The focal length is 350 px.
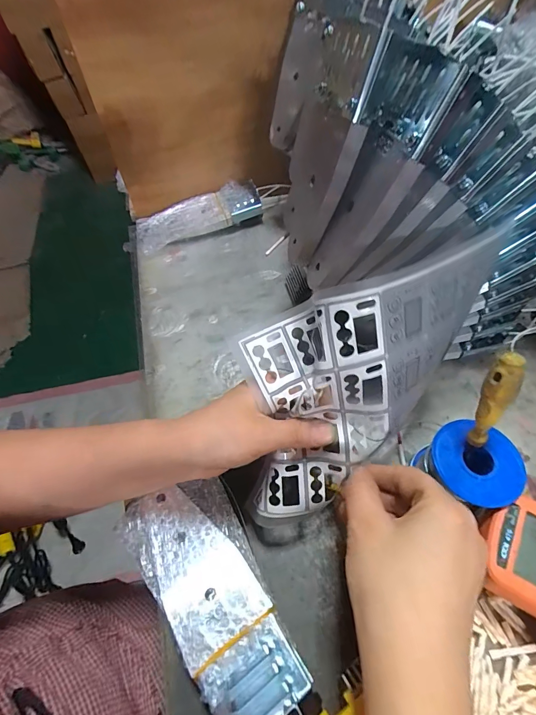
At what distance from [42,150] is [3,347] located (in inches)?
48.71

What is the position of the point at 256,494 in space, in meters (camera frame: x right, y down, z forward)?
(-0.010, 0.117, 0.297)

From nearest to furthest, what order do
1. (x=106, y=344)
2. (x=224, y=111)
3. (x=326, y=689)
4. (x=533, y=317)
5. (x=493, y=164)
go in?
(x=493, y=164) → (x=326, y=689) → (x=533, y=317) → (x=224, y=111) → (x=106, y=344)

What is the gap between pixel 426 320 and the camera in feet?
0.709

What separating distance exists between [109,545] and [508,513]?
1082mm

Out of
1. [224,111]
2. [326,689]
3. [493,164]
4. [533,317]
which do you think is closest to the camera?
[493,164]

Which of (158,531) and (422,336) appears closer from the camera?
(422,336)

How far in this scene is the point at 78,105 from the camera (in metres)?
1.573

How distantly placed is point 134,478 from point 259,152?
0.458m

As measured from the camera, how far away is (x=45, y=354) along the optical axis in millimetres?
1369

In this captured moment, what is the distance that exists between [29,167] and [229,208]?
6.608 feet

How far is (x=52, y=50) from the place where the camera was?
1303 mm

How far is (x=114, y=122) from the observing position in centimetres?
42.0

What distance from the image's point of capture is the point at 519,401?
14.10 inches

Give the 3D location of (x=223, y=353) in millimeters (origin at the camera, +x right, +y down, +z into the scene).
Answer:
(-50, -5, 398)

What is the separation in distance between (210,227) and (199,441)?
0.361m

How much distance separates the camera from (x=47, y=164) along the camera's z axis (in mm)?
1875

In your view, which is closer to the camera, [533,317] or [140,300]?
[533,317]

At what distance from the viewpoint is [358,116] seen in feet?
0.707

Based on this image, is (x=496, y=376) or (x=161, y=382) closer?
(x=496, y=376)

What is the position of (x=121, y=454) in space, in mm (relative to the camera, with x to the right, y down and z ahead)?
(-103, 68, 247)

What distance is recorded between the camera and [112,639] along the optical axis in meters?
0.397

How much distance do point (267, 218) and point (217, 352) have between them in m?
0.252
